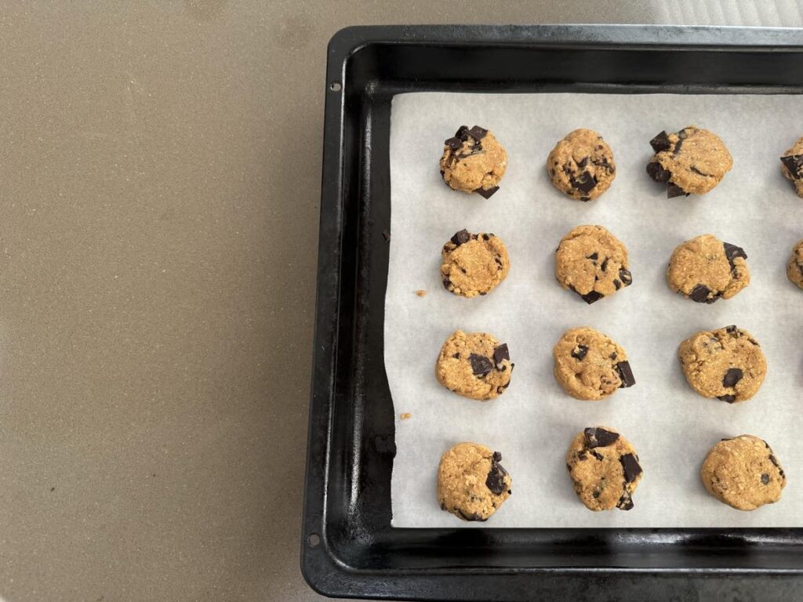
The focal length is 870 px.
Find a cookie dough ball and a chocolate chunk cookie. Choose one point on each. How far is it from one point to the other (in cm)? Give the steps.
Cookie dough ball: pixel (724, 364), depth ≈ 52.3 cm
Chocolate chunk cookie: pixel (689, 161), depth ≈ 53.8 cm
Gap across the image ≈ 12.5 cm
Depth gap = 53.8 - 52.3 = 1.5 cm
Distance = sqrt(gap across the image^2 + depth gap^2) = sqrt(12.5^2 + 1.5^2) = 12.6 cm
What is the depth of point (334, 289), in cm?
52.1
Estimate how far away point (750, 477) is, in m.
0.51
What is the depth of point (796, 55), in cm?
54.4
